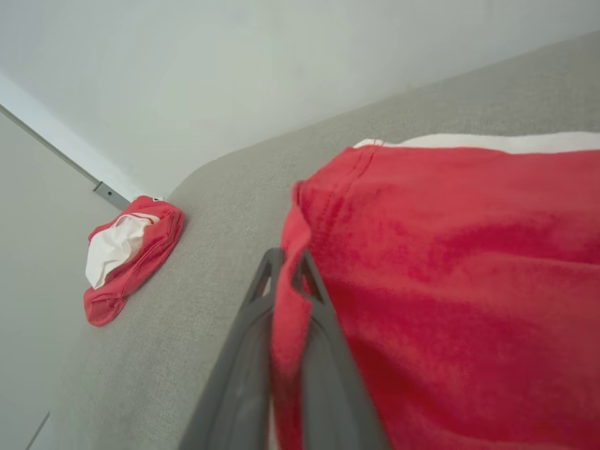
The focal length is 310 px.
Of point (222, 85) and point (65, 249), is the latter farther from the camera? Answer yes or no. yes
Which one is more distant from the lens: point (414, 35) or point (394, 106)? point (414, 35)
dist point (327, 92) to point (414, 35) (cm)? 16.2 cm
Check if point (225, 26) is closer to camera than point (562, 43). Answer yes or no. no
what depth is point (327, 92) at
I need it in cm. 55.0 cm
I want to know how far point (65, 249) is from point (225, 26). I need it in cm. 86.4 cm
